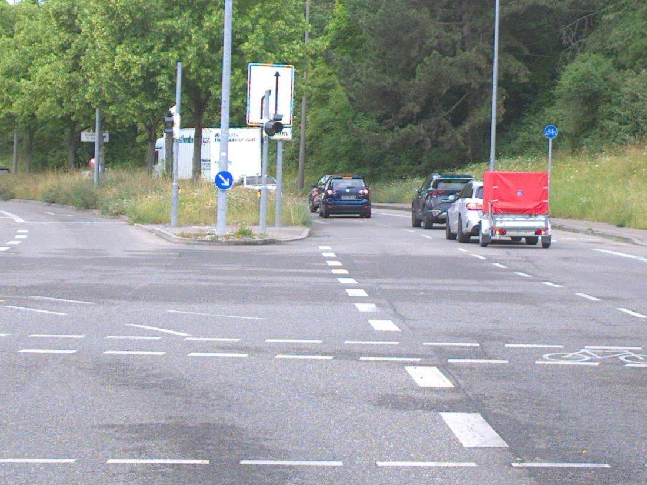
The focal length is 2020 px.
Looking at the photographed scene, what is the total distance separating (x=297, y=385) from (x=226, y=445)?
3.09 meters

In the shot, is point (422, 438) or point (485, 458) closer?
point (485, 458)

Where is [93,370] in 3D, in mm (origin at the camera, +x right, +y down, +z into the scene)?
(-1708, 942, 15022)

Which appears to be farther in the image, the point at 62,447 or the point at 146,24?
the point at 146,24

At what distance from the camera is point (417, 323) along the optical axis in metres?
20.8

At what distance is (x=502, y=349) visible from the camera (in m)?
17.5

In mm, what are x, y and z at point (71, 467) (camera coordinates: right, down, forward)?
(-1277, 1132, 10221)

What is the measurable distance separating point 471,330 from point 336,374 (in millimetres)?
4791

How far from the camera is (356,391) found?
13.8 meters

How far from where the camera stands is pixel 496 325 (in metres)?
20.6

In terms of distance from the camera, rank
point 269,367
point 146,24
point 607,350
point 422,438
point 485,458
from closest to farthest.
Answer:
point 485,458 → point 422,438 → point 269,367 → point 607,350 → point 146,24

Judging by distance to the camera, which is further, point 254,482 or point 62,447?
point 62,447

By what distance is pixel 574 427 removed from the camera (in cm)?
1201

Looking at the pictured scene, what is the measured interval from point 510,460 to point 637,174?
218ft

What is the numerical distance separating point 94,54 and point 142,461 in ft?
220

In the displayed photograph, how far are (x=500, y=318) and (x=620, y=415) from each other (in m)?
9.29

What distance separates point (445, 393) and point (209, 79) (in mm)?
50659

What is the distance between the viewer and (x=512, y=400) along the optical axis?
528 inches

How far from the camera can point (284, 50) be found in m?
62.0

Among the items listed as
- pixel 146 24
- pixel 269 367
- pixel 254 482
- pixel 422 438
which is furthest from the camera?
pixel 146 24

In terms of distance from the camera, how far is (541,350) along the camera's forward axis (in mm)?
17591

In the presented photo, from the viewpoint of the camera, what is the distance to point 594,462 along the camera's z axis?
10626mm

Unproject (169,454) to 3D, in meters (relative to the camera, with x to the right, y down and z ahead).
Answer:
(-0.81, 1.11, 10.65)
